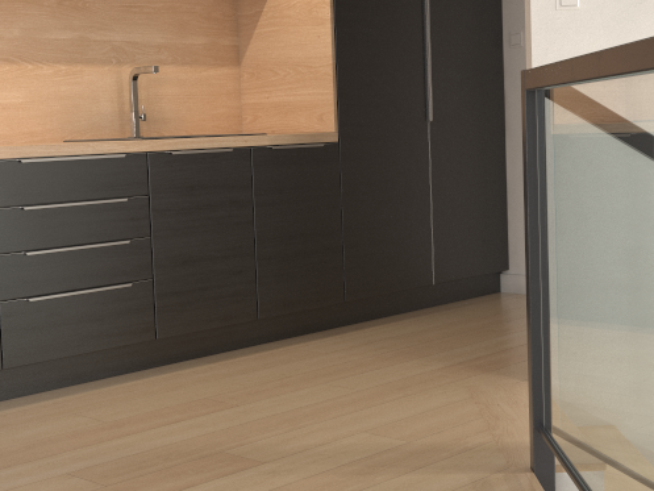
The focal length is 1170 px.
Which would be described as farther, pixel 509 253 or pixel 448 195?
pixel 509 253

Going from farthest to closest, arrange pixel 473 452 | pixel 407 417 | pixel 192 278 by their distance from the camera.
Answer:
pixel 192 278 → pixel 407 417 → pixel 473 452

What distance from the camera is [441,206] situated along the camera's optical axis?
548cm

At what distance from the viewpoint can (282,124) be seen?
5.18m

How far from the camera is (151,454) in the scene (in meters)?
3.24

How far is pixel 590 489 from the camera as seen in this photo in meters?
2.37

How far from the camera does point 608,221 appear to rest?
6.95 feet

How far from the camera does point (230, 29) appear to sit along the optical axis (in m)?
5.29

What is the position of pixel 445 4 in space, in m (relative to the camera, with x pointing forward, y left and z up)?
(5.43, -0.56, 1.13)

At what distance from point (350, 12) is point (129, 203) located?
140 cm

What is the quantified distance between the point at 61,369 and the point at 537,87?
219cm

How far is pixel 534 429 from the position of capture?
2901 mm

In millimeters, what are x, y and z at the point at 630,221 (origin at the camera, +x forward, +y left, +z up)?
(1958, -516, 40)

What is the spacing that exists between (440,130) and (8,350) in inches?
93.4

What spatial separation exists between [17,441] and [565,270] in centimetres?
176

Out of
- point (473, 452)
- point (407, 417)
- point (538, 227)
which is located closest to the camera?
point (538, 227)

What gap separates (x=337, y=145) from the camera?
16.3ft

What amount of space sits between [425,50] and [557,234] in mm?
2881

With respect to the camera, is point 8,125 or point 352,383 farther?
point 8,125

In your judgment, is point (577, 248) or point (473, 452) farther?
point (473, 452)

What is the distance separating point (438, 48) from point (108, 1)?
1.54 metres

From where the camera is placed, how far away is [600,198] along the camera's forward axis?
2.17 m

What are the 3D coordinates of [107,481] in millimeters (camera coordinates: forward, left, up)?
(3016, 557, -598)
